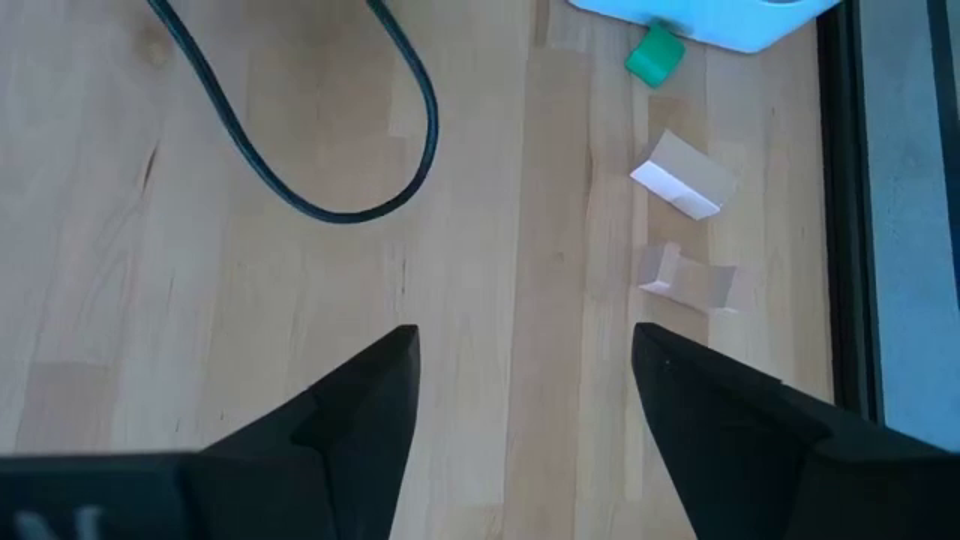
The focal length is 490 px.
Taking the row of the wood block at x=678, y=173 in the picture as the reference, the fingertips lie below it.
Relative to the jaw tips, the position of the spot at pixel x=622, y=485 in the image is lower.
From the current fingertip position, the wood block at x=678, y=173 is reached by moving 5 inches to the right, 0 inches up and 9 inches forward.
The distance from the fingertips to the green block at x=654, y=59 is 13 inches.
